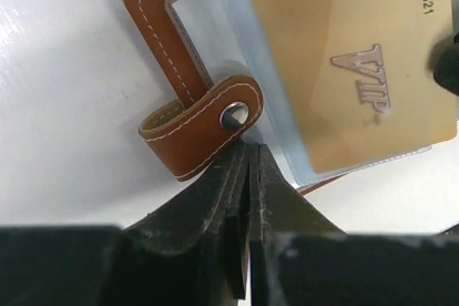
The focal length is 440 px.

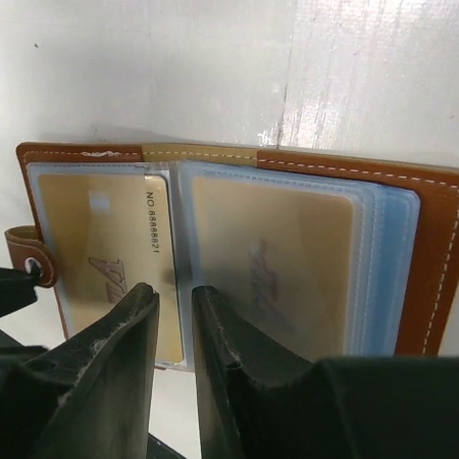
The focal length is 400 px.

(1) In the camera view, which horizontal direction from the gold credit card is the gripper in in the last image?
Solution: Right.
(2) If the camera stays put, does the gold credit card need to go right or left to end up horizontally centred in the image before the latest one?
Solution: Left.
